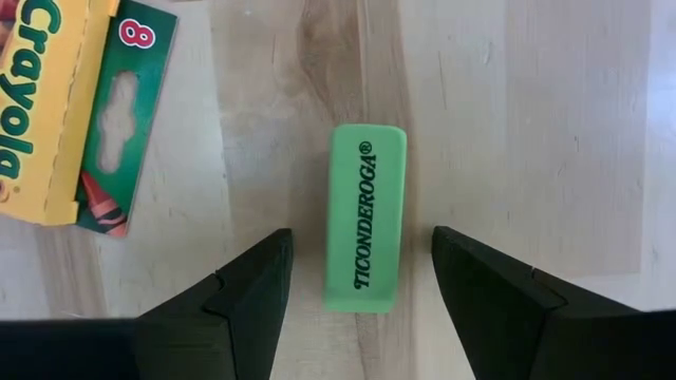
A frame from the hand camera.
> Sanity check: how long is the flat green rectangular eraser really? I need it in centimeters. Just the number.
5.5
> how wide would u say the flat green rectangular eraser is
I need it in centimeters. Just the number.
2.1
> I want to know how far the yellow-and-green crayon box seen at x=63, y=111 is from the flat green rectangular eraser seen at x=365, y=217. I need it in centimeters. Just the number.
8.9
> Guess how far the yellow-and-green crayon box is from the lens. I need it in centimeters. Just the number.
9.4
